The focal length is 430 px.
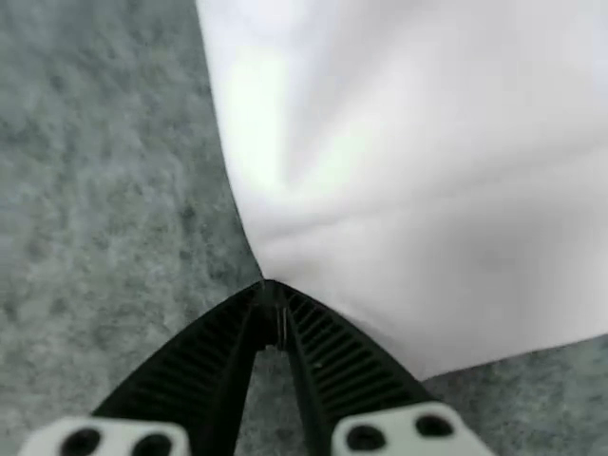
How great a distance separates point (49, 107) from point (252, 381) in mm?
100

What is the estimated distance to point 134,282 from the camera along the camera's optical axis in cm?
13.0

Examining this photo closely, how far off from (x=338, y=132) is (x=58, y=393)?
0.119 meters

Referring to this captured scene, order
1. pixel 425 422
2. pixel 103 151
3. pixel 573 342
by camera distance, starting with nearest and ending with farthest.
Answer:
1. pixel 425 422
2. pixel 103 151
3. pixel 573 342

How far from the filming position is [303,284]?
5.27 inches

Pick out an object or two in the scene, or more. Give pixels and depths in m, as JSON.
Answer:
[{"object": "white shirt", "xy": [427, 161], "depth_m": 0.131}]

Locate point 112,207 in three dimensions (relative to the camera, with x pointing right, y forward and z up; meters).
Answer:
(-0.052, 0.126, 0.004)

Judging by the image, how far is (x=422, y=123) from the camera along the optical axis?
0.424 feet

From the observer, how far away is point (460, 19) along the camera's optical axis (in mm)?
123

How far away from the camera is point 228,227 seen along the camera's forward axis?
5.13 inches

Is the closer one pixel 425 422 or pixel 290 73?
pixel 425 422

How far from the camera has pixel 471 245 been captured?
0.137 m

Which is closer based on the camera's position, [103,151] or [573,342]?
[103,151]

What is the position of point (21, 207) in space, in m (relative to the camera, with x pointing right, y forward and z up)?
(-0.076, 0.122, 0.004)

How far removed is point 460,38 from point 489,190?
4.6 cm

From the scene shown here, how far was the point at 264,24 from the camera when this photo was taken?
0.389ft

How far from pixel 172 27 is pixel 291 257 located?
0.237 feet

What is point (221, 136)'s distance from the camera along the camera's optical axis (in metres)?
0.126
